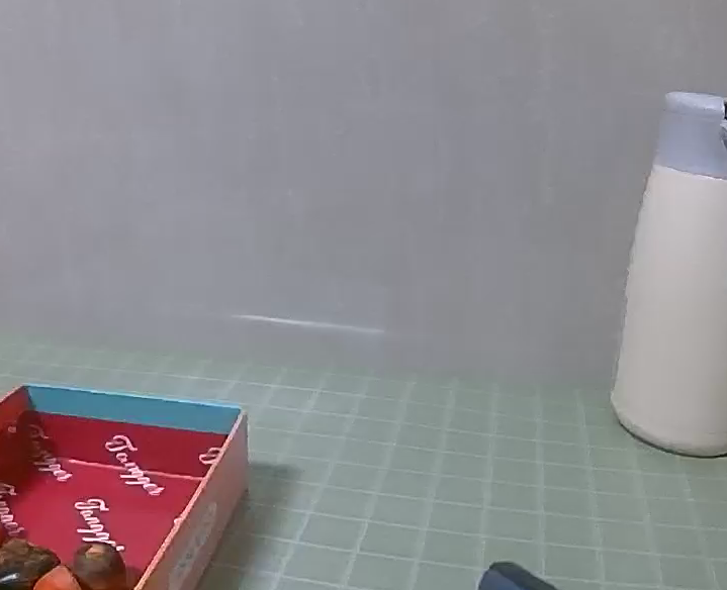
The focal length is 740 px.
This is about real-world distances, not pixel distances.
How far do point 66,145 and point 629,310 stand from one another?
57.3 cm

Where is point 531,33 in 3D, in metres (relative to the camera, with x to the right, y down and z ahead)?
(0.151, -0.229, 0.622)

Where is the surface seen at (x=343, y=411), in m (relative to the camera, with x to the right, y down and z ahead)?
(-0.016, 0.095, 0.611)

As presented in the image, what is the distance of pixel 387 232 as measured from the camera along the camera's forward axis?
2.285 ft

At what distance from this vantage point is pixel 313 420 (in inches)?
23.33

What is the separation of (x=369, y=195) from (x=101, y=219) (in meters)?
0.286

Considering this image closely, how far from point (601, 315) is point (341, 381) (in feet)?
0.808

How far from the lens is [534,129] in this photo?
642mm

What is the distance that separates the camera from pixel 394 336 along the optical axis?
0.719m

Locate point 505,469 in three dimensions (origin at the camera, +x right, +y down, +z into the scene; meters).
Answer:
(0.105, 0.123, 0.530)

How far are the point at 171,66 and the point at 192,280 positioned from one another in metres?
0.219

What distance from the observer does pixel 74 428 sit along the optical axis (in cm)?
49.6

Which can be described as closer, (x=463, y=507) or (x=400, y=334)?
(x=463, y=507)

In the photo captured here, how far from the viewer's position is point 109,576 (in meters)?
0.361

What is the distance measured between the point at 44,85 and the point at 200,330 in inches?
12.41

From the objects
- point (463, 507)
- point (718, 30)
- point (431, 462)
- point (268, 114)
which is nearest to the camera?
point (463, 507)

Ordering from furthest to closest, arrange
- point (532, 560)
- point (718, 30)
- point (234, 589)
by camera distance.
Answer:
point (718, 30)
point (532, 560)
point (234, 589)

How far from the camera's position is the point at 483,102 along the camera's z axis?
0.647 metres

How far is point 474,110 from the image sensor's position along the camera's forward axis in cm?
65.0

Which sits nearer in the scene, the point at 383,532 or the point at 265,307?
the point at 383,532

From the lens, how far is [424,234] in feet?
2.258

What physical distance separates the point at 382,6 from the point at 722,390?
425 millimetres

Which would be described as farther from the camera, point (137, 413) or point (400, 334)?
point (400, 334)
